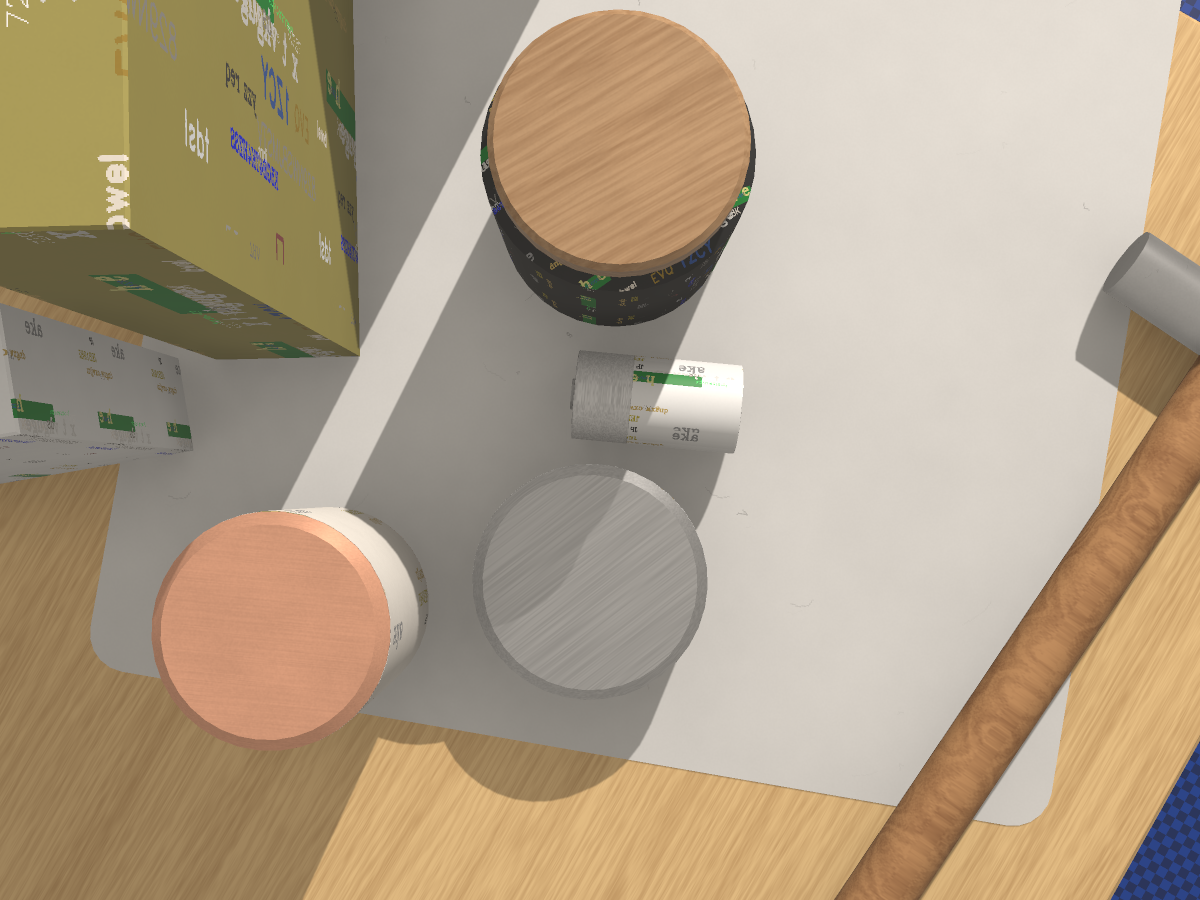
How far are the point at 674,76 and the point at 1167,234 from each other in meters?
0.234

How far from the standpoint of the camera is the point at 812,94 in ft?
1.848

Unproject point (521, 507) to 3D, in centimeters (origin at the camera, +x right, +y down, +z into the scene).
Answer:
(-2.8, 2.1, 52.4)

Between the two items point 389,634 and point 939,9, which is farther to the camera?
point 939,9

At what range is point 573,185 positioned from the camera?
17.21 inches

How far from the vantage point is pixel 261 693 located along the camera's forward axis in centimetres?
44.7

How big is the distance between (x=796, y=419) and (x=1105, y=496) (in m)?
0.118

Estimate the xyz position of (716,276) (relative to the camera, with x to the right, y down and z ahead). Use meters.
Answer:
(0.045, -0.067, 0.561)

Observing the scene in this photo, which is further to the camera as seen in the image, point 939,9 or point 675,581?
point 939,9

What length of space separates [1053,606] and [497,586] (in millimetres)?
204

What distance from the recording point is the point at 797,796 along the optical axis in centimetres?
55.6

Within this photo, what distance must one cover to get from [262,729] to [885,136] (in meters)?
0.319

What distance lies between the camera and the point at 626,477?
0.526 m

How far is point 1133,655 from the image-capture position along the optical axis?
1.830 feet

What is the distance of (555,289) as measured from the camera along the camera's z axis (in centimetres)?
49.0

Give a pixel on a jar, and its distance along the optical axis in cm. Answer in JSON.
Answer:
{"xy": [617, 165], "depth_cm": 43.7}

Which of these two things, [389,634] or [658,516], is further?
[658,516]

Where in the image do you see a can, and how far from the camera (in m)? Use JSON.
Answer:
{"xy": [287, 623], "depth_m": 0.448}

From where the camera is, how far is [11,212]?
285 mm
